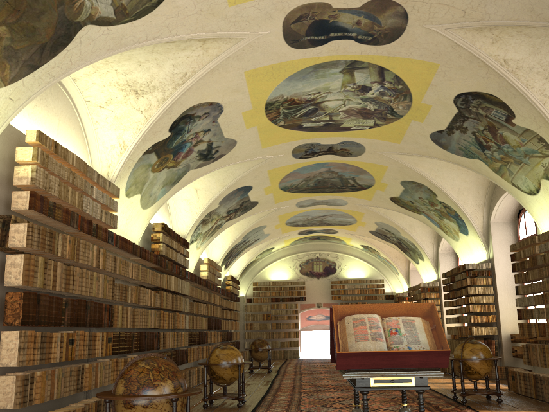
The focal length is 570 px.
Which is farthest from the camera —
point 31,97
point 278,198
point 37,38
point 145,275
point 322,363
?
point 322,363

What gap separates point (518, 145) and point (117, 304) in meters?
10.5

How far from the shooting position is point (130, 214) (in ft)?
47.9

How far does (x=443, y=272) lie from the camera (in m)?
27.3

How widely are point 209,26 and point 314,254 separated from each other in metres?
28.5

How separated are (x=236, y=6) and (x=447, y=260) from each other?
20.6 metres

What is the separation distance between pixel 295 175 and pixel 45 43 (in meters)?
13.9

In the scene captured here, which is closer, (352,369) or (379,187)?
(352,369)

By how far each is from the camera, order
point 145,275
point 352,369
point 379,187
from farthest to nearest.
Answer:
point 379,187, point 145,275, point 352,369

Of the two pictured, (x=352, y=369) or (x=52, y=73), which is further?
(x=52, y=73)

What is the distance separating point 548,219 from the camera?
48.6 feet

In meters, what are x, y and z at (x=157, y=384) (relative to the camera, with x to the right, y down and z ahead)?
(-1.37, 2.08, 6.69)

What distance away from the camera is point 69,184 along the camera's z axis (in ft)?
33.2

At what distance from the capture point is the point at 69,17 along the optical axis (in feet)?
26.8

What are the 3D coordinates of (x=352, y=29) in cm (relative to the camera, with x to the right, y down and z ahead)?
(156, -351, 1129)

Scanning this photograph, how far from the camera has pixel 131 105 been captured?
39.7ft

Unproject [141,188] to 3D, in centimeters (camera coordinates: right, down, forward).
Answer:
(-336, -44, 1445)

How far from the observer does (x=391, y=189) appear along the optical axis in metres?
22.3

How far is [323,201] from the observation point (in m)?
26.3

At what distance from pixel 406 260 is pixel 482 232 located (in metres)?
15.3

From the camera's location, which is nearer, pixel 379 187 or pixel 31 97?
pixel 31 97

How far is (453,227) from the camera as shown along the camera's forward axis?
2194cm

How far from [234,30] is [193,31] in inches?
33.8
